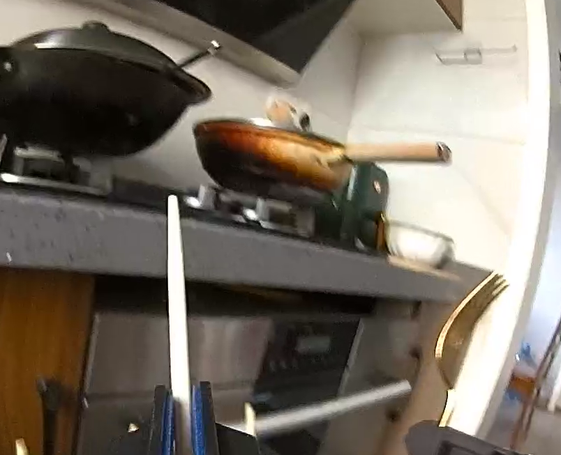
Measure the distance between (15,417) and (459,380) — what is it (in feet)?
3.505

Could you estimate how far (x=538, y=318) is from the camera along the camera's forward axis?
117.42 inches

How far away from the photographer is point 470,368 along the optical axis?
101.6 centimetres

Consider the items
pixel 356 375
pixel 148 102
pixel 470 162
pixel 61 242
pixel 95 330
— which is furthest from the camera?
pixel 470 162

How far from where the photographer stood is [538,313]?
2.990 metres

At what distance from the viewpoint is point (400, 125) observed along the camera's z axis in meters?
1.287

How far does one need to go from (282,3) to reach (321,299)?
0.715 metres

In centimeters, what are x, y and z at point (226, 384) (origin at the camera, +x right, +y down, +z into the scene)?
(-5.2, 15.8, 41.1)

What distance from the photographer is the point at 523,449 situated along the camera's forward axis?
6.239ft

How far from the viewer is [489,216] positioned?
107.0cm

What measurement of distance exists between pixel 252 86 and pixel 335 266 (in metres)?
0.771

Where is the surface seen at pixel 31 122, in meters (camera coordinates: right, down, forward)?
(-0.273, -0.130, 0.422)

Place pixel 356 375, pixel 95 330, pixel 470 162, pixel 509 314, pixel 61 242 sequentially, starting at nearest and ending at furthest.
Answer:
pixel 61 242 → pixel 95 330 → pixel 356 375 → pixel 509 314 → pixel 470 162

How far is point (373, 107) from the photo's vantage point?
4.465ft

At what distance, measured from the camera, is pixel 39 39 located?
39.5cm

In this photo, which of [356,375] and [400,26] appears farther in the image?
[400,26]

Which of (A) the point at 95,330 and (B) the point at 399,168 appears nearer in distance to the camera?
(A) the point at 95,330

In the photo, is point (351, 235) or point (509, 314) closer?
point (509, 314)

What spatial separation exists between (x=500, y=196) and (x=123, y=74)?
98.4 centimetres

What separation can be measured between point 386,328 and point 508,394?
2.919 metres

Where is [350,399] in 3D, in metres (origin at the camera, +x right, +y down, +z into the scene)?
(0.100, 0.221, 0.533)

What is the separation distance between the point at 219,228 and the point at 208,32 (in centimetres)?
72.6

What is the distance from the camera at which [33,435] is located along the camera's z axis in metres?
0.265
